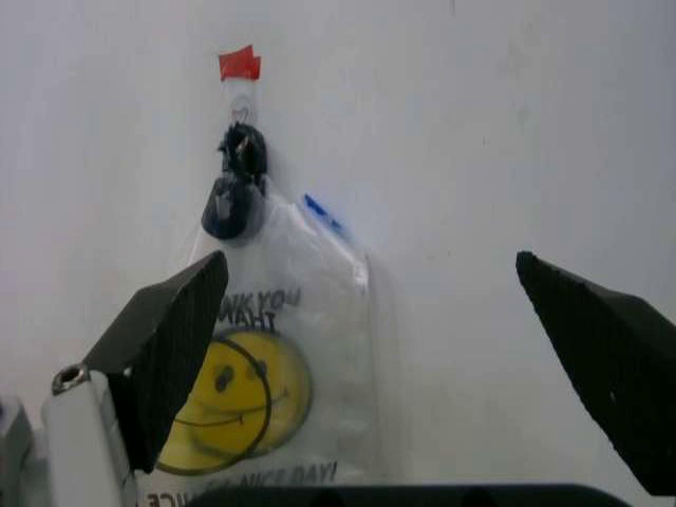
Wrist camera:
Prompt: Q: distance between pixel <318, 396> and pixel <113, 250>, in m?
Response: 0.361m

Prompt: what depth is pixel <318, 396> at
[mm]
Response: 409mm

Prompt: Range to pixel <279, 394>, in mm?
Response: 411mm

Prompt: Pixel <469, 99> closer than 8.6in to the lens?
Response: nope

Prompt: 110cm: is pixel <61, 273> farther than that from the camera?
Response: nope

